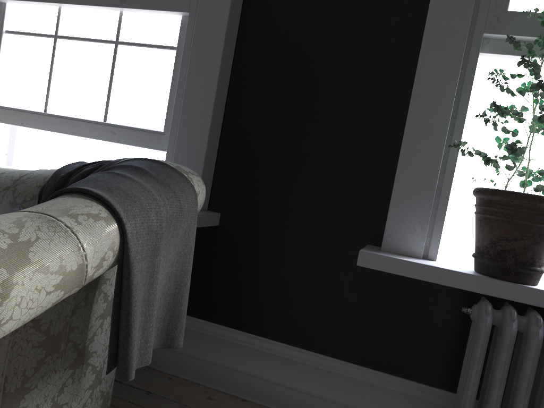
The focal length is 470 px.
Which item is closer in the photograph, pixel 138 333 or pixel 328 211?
pixel 138 333

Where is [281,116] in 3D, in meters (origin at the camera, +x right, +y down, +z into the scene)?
(0.05, -0.49, 2.38)

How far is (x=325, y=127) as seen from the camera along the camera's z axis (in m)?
2.31

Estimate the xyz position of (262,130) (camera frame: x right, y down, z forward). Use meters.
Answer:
(-0.05, -0.42, 2.42)

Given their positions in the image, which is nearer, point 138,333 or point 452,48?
point 138,333

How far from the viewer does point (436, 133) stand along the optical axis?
6.64 feet

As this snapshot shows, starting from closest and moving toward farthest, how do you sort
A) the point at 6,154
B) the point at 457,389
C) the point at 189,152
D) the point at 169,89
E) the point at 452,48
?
the point at 452,48
the point at 457,389
the point at 189,152
the point at 169,89
the point at 6,154

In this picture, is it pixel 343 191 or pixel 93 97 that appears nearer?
pixel 343 191

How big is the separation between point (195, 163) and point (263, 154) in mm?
346

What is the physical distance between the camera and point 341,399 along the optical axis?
7.51 ft

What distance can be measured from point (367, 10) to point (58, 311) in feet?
6.17

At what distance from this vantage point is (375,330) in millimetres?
2256

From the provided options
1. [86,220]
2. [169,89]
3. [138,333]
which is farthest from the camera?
[169,89]

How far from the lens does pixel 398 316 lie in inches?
87.5

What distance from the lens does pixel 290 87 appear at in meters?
2.36

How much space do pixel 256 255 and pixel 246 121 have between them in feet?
2.27

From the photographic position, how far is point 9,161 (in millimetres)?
3336

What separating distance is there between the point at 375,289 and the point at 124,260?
4.71 ft

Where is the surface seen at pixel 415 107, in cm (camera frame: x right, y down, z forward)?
(62, -46, 205)

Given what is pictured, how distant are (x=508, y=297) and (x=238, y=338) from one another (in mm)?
1300

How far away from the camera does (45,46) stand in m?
2.80

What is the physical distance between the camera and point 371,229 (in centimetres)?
225

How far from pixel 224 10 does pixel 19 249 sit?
179cm
